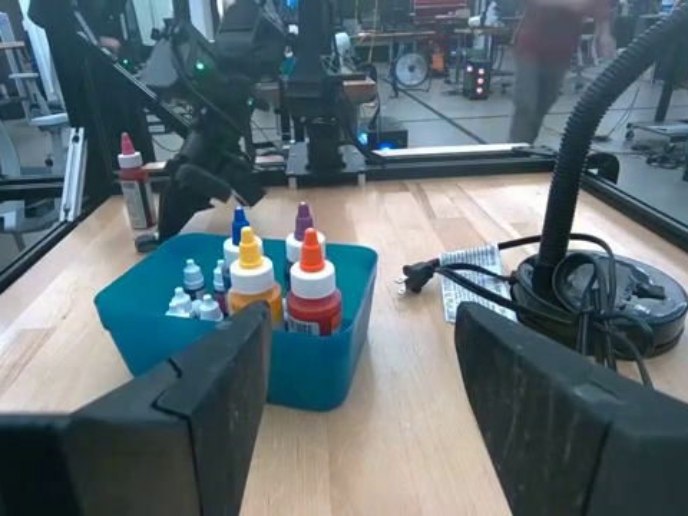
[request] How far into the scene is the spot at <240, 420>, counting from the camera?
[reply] 8.1cm
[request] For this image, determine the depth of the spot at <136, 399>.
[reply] 6.2cm
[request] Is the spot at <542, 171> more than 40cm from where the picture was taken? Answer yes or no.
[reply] yes
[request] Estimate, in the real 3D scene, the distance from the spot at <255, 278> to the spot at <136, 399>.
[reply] 21.7cm
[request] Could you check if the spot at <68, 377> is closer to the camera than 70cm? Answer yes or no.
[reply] yes
